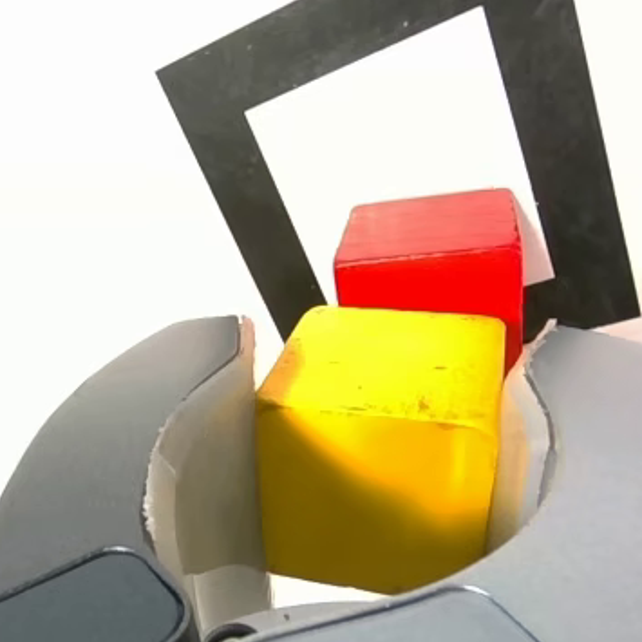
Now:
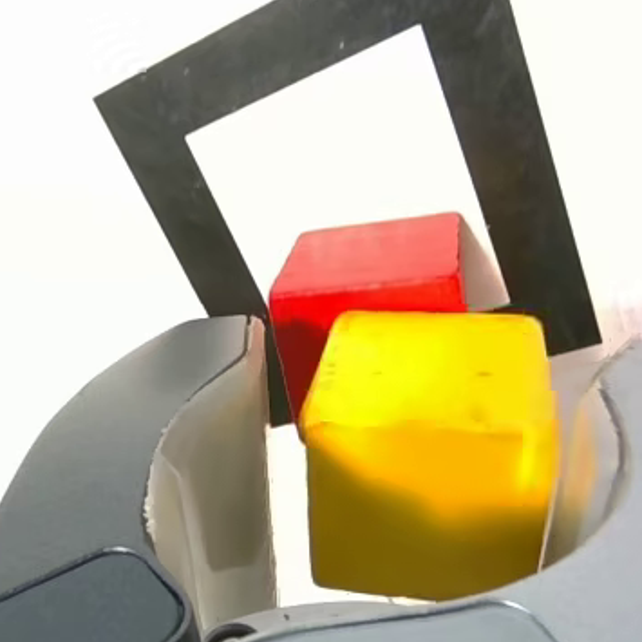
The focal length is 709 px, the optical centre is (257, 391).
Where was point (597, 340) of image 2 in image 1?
[637, 314]
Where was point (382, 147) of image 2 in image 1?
[438, 124]
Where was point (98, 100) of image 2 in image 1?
[160, 73]
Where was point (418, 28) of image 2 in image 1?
[480, 9]
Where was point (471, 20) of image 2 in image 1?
[531, 2]
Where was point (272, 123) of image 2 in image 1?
[332, 100]
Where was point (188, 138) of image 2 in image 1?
[248, 113]
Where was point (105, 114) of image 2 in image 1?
[167, 88]
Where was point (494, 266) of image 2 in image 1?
[541, 241]
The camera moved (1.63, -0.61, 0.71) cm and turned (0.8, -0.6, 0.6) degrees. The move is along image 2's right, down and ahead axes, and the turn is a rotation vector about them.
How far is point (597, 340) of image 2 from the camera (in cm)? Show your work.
Same point in image 1: (637, 314)
Lens distortion: small
Corrected for the turn = (637, 314) rotated by (-0.8, 0.6, -0.6) degrees = (645, 320)
Shift in x = 645 − 597 = 48 px
Pixels from centre = 645 − 257 = 388 px
Depth = (focal length × move right − pixels from centre × move ahead) / shift = (709 × 1.63 − 388 × 0.71) / 48 = (1155.67 − 275.48) / 48 = 880.19 / 48 = 18.3 cm
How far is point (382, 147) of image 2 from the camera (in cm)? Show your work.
Same point in image 1: (438, 124)
Lens distortion: small
Corrected for the turn = (438, 124) rotated by (-0.8, 0.6, -0.6) degrees = (442, 133)
Shift in x = 442 − 382 = 60 px
Pixels from centre = 442 − 257 = 185 px
Depth = (focal length × move right − pixels from centre × move ahead) / shift = (709 × 1.63 − 185 × 0.71) / 60 = (1155.67 − 131.35) / 60 = 1024.32 / 60 = 17.1 cm
